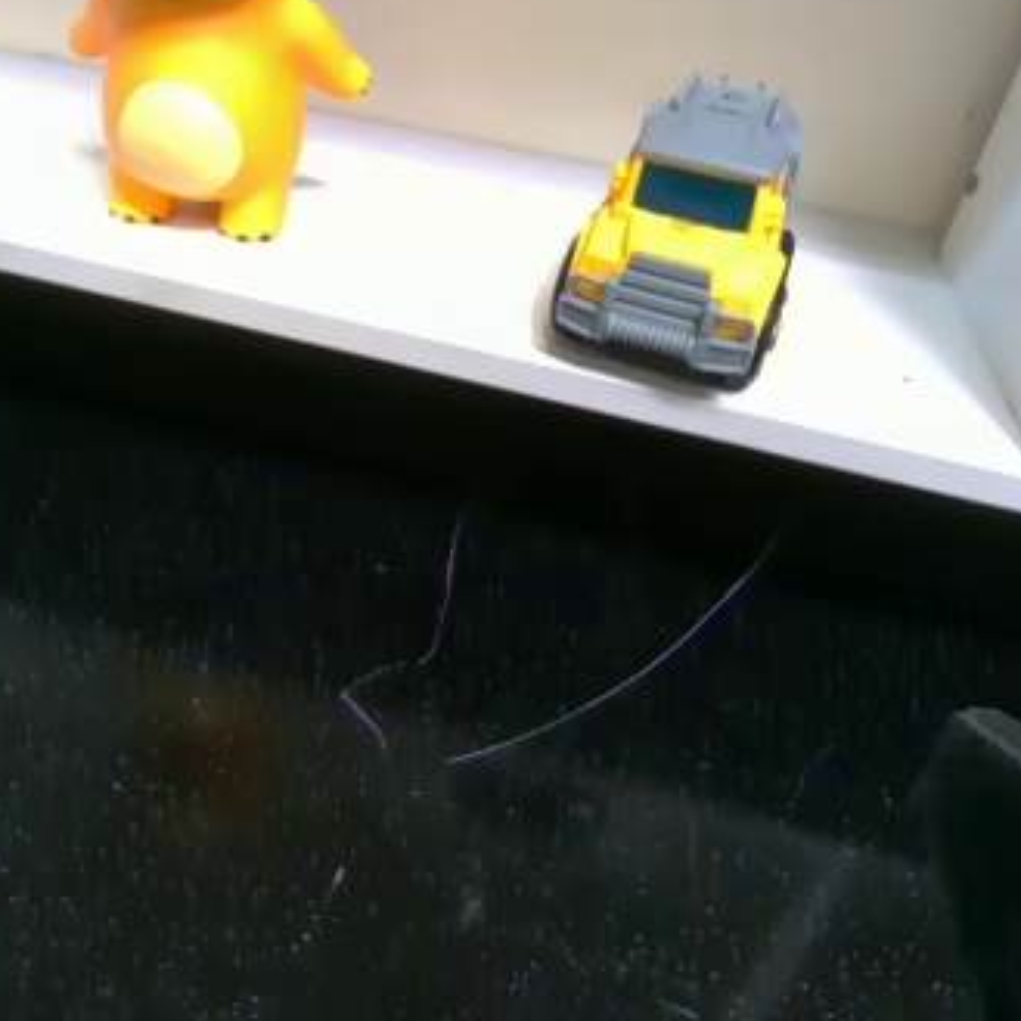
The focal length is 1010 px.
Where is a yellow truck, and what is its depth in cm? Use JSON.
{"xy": [681, 215], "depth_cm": 28.2}
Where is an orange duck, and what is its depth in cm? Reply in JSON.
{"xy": [206, 60], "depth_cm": 30.4}
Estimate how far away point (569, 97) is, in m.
0.437
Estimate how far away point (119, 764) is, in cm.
27.3
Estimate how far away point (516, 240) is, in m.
0.366
